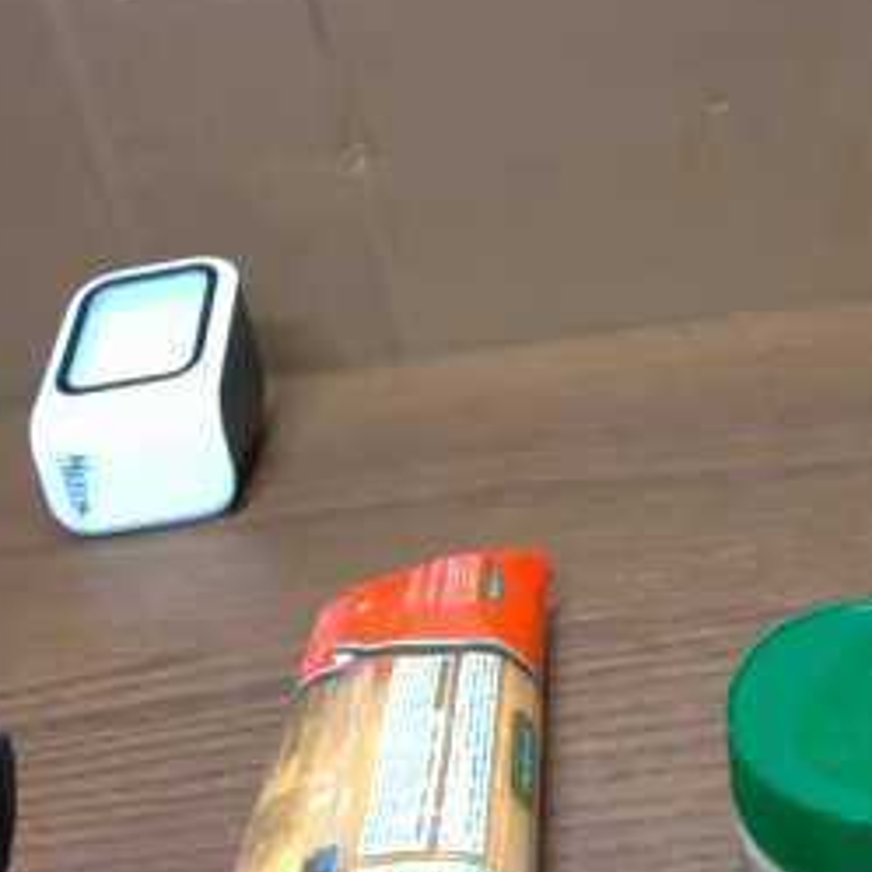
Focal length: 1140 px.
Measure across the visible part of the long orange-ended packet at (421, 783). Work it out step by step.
Actual size ≈ 7.8 cm
Endpoints: (269, 776), (538, 790)
Size in pixels = √((538 − 269)² + (790 − 776)²) = 269 px
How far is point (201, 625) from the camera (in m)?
0.453
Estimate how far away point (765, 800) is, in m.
0.226
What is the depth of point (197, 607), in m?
0.467
